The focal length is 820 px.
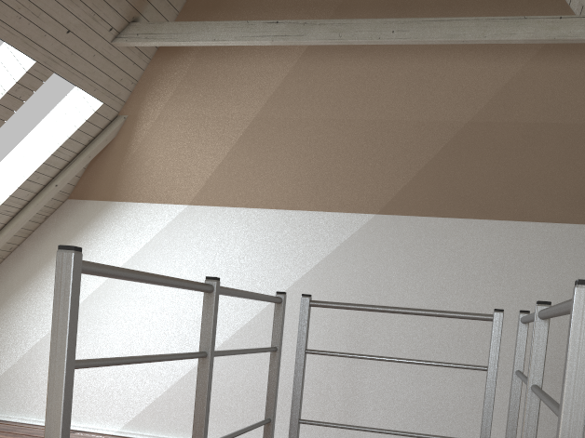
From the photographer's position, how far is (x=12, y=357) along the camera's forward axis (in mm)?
4591

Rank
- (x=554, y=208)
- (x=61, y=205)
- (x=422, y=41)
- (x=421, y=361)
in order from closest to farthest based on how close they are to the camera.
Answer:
(x=421, y=361) → (x=422, y=41) → (x=554, y=208) → (x=61, y=205)

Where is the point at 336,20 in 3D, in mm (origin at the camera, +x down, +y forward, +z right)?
(-788, 3560, 173)

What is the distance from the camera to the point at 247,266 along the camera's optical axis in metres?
4.36

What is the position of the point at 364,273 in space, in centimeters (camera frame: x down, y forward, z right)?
(28, 422, 37)

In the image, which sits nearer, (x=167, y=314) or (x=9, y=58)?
(x=9, y=58)

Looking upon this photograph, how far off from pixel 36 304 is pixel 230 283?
1.16 metres

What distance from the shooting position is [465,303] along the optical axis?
4095 millimetres

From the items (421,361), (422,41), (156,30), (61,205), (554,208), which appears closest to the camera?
(421,361)

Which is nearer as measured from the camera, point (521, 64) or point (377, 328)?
point (521, 64)

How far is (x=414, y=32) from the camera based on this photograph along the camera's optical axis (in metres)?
3.48

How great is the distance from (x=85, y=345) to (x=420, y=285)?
6.14ft

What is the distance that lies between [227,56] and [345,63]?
0.55 meters

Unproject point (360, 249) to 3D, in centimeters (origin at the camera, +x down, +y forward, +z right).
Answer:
(16, 424, 35)

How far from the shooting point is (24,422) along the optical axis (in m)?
4.48

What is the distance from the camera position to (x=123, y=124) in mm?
4325

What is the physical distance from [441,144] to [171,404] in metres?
1.92

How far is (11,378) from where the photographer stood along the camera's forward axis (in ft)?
15.0

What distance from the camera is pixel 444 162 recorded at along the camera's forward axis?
4.04 metres

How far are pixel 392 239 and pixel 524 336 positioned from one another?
5.29 feet

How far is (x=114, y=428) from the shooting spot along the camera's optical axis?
14.4ft

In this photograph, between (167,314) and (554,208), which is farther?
(167,314)

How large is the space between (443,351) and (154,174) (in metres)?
1.77
